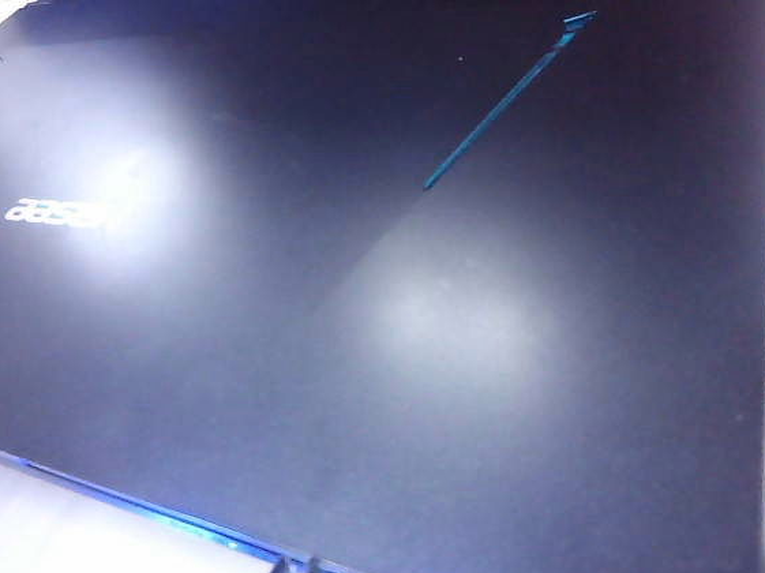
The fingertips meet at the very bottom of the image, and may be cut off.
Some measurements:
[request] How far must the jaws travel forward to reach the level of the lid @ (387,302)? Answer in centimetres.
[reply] approx. 5.5 centimetres
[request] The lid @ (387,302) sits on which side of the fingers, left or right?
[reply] right
